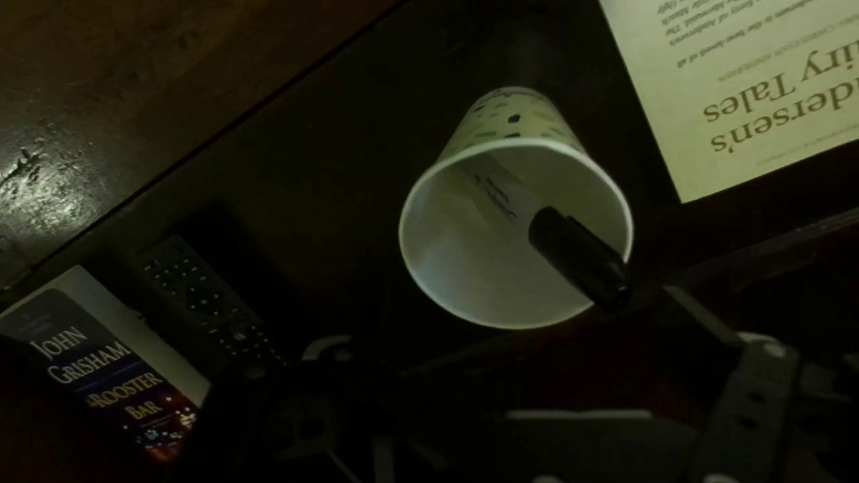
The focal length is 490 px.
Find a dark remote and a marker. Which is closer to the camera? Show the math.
Dark remote: pixel (207, 302), depth: about 34.9 cm
Marker: pixel (579, 259), depth: about 18.7 cm
Comparison: 18.7 < 34.9
Answer: marker
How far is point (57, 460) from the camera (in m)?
0.44
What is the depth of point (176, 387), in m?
0.41
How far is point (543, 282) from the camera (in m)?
0.22
